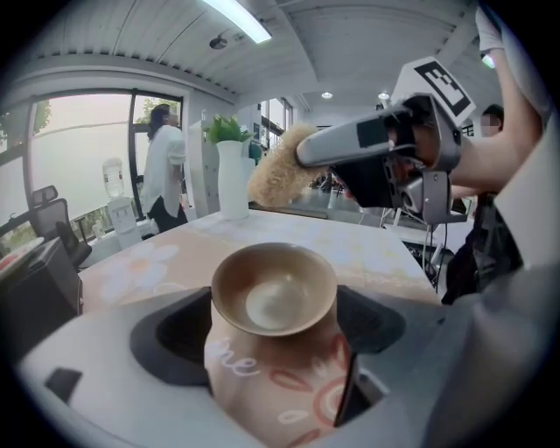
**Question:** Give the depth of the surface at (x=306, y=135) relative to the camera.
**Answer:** 4.8 in

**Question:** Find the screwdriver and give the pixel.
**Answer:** not in the image

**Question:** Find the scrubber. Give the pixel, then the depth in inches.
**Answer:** (x=278, y=172), 5.2 in

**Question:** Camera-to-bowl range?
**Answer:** 5.8 in

